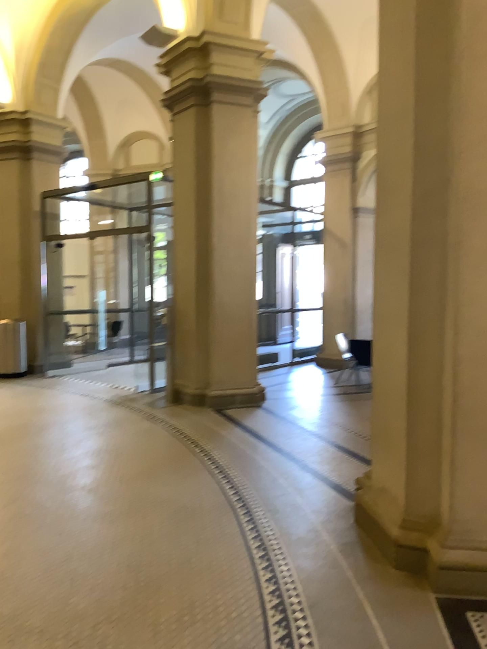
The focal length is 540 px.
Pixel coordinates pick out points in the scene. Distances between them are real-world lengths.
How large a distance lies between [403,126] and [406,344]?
3.96ft

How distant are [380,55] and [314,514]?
2970 mm

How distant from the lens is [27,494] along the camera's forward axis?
402 cm

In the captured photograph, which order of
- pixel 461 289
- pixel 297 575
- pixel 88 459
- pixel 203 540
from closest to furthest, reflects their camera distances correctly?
1. pixel 461 289
2. pixel 297 575
3. pixel 203 540
4. pixel 88 459

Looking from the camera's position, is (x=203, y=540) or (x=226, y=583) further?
(x=203, y=540)

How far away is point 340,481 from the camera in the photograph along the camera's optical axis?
430cm

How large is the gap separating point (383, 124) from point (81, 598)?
304cm

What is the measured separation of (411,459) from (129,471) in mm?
2465

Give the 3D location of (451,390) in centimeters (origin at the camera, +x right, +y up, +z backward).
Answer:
(108, -38, -280)

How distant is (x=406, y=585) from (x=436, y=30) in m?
2.89

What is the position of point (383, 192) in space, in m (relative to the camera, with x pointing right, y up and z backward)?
(0.83, 0.73, -3.17)

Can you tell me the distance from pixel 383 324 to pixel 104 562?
2.12m

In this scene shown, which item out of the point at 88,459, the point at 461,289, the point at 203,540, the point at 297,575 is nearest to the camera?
the point at 461,289

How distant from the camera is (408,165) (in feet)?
9.70

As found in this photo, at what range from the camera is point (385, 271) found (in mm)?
3182

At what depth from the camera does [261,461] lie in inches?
188

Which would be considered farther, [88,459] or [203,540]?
[88,459]

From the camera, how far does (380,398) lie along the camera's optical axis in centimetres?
327

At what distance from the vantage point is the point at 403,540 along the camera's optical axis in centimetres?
297

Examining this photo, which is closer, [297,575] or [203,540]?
[297,575]

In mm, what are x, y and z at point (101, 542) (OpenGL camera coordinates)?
(-857, -1370, -3281)

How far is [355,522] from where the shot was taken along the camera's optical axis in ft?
11.6

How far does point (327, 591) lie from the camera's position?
277cm
